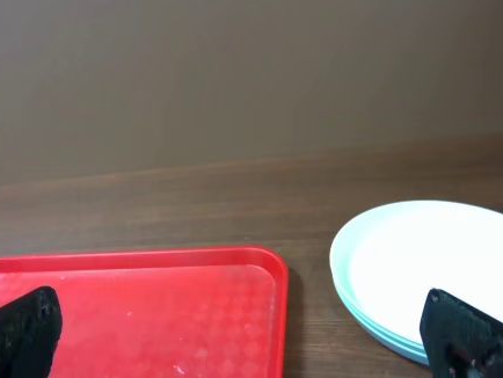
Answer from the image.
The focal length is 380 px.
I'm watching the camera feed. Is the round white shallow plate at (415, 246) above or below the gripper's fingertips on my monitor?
above
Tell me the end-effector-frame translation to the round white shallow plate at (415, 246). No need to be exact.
right: 0.17 meters; down: 0.15 meters; forward: 0.23 meters
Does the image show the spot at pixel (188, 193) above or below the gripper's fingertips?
above
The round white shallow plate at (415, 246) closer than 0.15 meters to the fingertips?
no
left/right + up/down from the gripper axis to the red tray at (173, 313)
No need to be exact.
left: 0.06 meters; down: 0.20 meters
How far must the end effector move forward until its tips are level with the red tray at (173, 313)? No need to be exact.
0.19 meters
